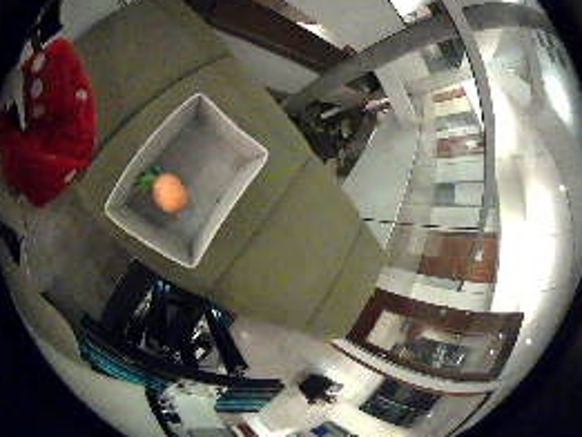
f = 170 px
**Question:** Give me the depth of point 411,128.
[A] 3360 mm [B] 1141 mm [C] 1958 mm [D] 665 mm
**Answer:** [A]

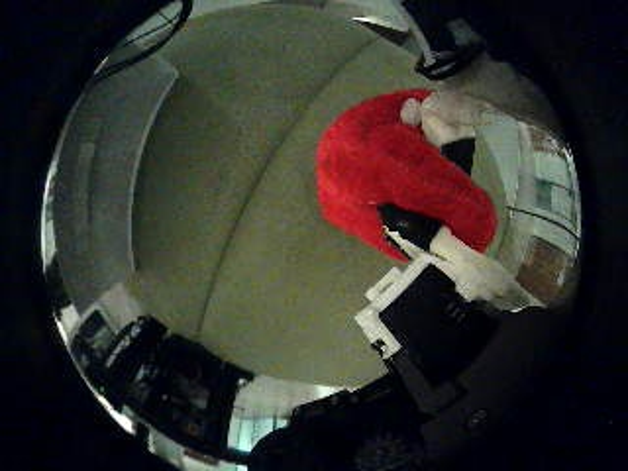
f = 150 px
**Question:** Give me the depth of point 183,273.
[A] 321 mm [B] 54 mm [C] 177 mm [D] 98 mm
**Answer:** [C]

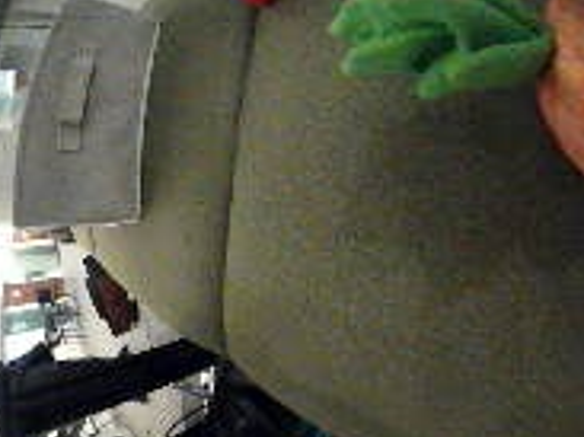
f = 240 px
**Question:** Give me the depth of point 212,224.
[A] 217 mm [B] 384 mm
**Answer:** [A]

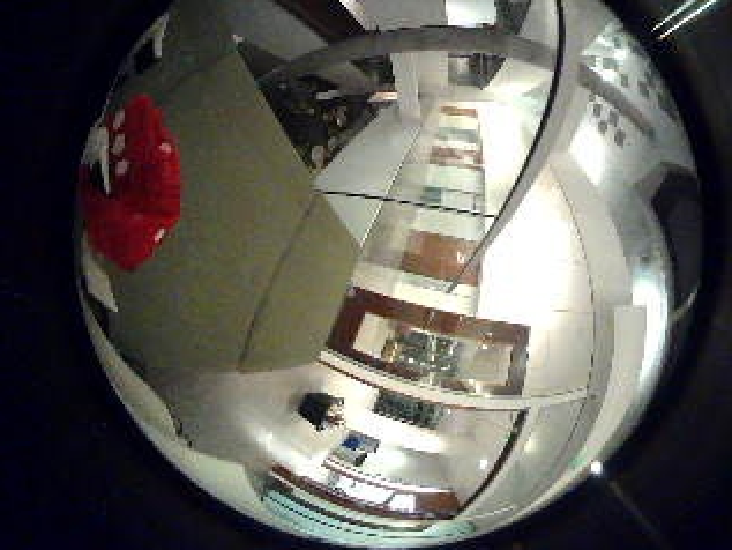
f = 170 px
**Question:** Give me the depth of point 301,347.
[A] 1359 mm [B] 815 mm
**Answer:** [B]

